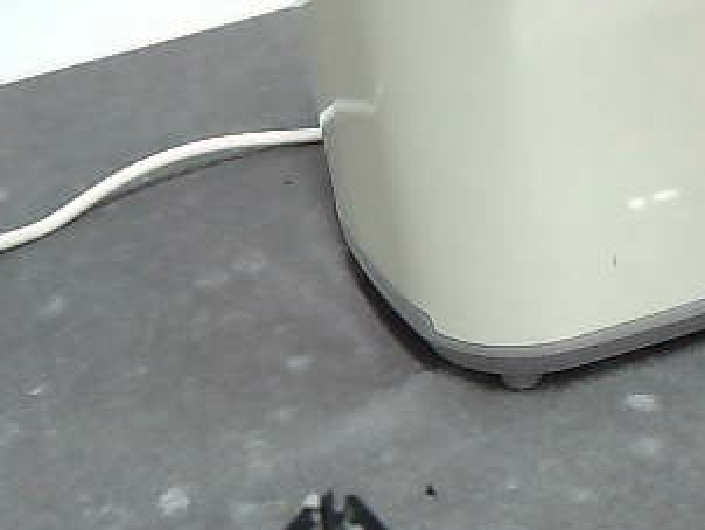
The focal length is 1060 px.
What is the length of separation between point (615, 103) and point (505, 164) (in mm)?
32

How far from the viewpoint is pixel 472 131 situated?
0.948 ft

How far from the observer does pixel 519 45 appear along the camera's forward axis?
0.273 metres

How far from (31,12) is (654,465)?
579mm

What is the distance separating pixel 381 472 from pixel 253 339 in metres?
0.099

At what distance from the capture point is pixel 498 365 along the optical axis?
33.3cm

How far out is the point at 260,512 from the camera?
31.6 centimetres

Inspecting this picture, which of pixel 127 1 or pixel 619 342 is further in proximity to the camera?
pixel 127 1

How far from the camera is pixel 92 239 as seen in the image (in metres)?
0.505

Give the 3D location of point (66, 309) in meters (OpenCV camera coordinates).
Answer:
(-0.122, 0.019, 0.449)

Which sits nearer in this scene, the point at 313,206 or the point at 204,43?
the point at 313,206

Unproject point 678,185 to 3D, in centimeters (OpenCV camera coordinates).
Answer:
(9.2, -2.2, 30.4)

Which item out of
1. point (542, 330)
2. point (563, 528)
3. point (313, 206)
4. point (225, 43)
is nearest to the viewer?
point (563, 528)

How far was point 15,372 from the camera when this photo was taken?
0.413m

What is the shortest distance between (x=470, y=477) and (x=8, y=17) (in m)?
0.552

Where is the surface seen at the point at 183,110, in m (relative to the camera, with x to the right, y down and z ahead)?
(-0.100, -0.091, 0.633)

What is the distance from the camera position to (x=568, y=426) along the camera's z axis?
32.4 centimetres

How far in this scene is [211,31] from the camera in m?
0.757

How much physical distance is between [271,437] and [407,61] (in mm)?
133

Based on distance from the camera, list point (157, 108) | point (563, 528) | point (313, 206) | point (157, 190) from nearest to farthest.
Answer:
1. point (563, 528)
2. point (313, 206)
3. point (157, 190)
4. point (157, 108)

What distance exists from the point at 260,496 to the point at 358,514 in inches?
8.06

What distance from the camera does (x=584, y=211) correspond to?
30.0 centimetres
